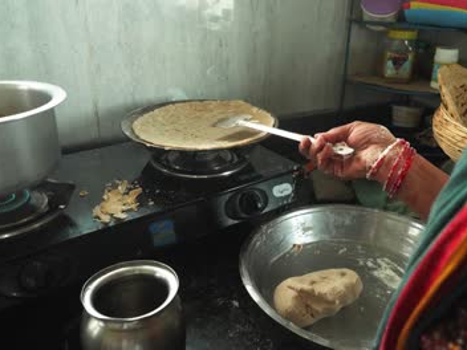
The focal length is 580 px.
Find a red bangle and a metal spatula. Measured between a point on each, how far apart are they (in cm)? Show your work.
Red bangle: at (394, 167), depth: about 81.5 cm
Metal spatula: at (276, 131), depth: about 88.9 cm
Difference across the image: about 17.5 cm
Depth difference = 88.9 - 81.5 = 7.4 cm
Straight-line distance = sqrt(difference across the image^2 + depth difference^2) = sqrt(17.5^2 + 7.4^2) = 19.0 cm
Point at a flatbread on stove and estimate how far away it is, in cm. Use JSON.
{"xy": [199, 125], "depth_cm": 96.6}
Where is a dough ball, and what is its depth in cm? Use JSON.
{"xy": [316, 294], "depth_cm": 80.3}
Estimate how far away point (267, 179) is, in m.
0.91
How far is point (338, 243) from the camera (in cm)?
96.4
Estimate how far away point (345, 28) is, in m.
1.29
